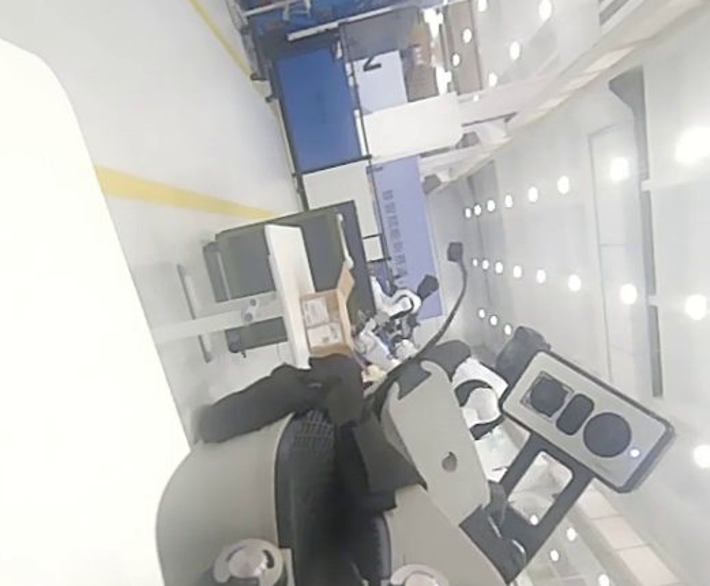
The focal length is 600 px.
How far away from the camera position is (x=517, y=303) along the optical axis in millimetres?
6828

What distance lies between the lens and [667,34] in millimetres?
5995

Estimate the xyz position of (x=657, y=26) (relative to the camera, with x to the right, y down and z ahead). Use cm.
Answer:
(260.4, -213.3, 596.0)

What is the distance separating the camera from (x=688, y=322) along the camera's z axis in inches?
222.26

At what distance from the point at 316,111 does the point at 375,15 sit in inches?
35.12

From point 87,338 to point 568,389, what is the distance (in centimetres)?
50.3

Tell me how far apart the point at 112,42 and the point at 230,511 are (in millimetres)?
3142

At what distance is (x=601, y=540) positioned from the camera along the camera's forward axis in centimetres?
594.0

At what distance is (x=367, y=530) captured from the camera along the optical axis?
4.23 inches

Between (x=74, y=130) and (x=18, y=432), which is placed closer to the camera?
(x=18, y=432)

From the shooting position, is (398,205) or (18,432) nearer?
(18,432)

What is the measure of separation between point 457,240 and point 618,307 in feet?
5.894

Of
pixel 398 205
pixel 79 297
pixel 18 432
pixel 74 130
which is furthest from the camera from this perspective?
pixel 398 205

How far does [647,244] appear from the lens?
6.219m

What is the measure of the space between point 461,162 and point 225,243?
396.2 centimetres

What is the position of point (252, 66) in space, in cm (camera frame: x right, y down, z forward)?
(-90.3, -185.2, 599.0)

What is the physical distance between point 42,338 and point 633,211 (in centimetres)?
660.6

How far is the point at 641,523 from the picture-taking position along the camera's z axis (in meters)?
6.048

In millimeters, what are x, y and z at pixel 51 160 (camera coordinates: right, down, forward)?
(-301, -118, 648)

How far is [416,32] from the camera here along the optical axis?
653.6 cm

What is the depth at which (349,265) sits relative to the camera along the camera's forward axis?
10.386 ft

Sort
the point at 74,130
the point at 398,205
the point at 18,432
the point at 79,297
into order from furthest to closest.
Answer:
the point at 398,205 → the point at 74,130 → the point at 79,297 → the point at 18,432

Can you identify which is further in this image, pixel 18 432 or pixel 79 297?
pixel 79 297
